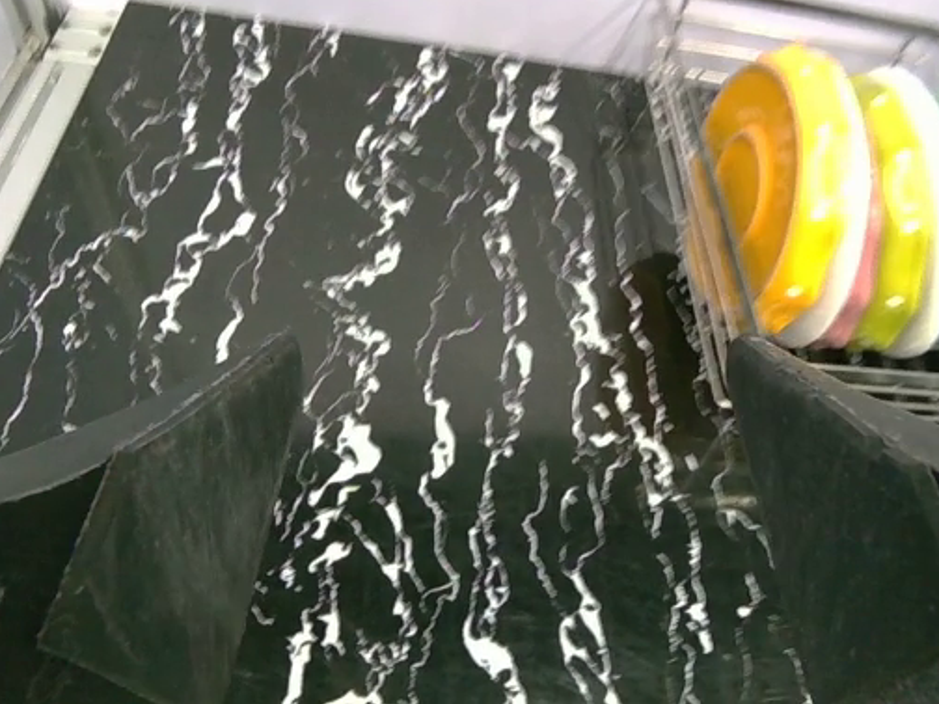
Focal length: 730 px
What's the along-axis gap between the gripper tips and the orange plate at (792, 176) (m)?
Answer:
0.23
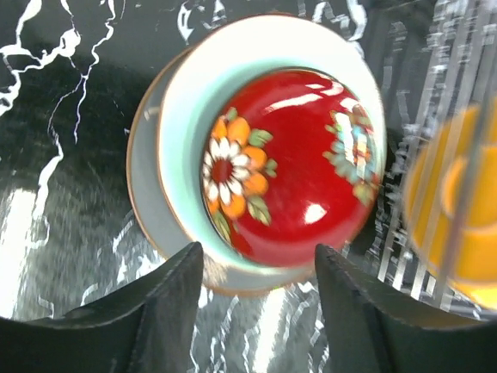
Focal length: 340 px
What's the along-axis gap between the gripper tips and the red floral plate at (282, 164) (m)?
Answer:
0.12
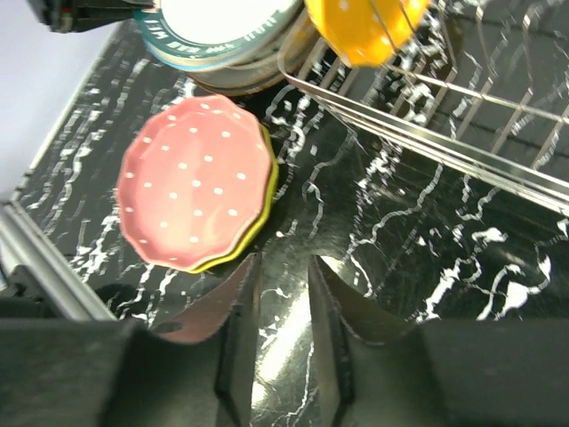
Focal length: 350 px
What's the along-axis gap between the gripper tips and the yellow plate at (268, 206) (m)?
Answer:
0.15
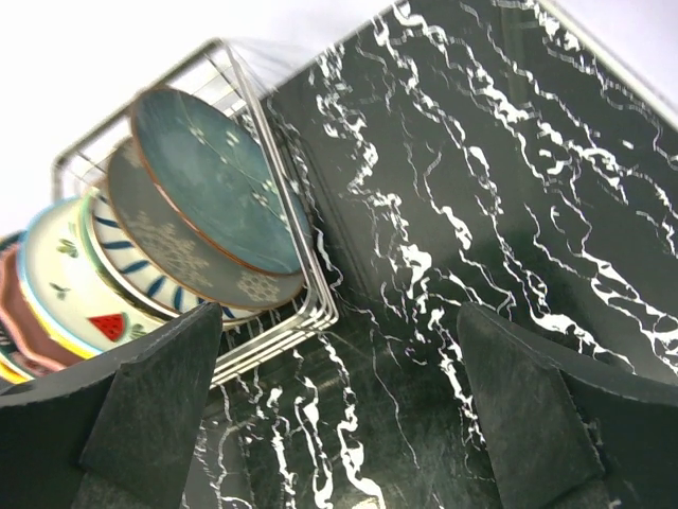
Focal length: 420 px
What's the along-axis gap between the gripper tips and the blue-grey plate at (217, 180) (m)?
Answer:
0.23
